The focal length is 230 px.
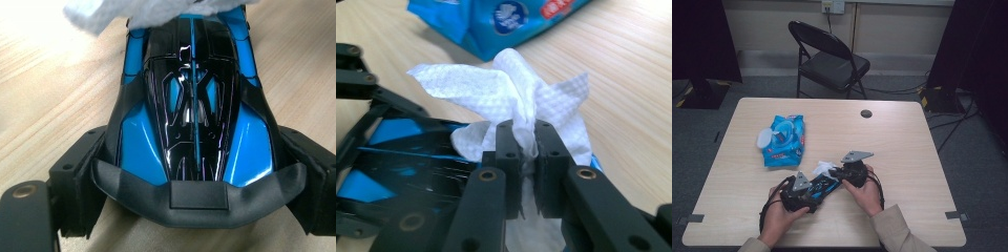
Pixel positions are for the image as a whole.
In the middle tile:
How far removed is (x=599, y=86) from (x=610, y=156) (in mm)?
61

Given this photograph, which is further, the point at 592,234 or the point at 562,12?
the point at 562,12

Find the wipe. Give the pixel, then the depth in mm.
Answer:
(512, 99), 96 mm

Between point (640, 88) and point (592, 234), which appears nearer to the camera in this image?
point (592, 234)

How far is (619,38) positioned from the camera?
208 mm

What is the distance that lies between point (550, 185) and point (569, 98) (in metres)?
0.047

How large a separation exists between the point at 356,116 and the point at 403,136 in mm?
84

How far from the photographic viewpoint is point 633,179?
130 millimetres

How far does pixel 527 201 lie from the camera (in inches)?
3.39

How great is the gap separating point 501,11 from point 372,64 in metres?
0.144

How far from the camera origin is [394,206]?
109mm

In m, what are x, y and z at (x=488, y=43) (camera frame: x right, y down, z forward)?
(-0.013, -0.073, 0.200)

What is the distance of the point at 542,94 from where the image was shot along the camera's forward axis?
10.1 centimetres

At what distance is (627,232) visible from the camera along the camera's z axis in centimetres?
4.8

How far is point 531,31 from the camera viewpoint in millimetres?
211

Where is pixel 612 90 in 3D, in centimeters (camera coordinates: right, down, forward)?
(8.2, -2.7, 17.2)

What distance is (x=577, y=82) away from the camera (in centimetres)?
10.9

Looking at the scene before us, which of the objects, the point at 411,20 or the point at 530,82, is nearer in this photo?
the point at 530,82
